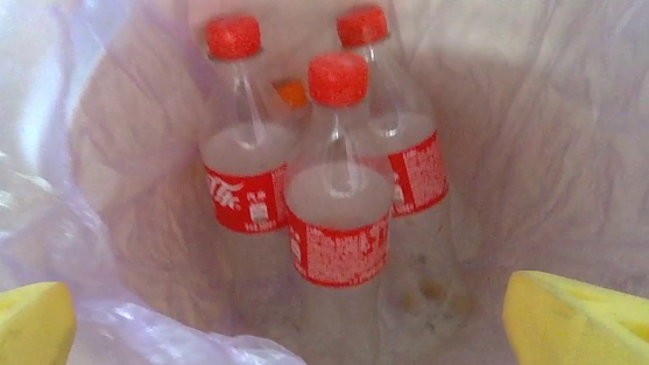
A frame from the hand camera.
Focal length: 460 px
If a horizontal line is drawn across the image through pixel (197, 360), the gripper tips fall above it.
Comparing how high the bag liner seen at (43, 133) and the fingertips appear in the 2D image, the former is higher.
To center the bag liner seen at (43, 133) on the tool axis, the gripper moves 3.1 in to the left and 0.3 in up.
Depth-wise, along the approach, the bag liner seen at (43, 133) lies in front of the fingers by 2.4 in.
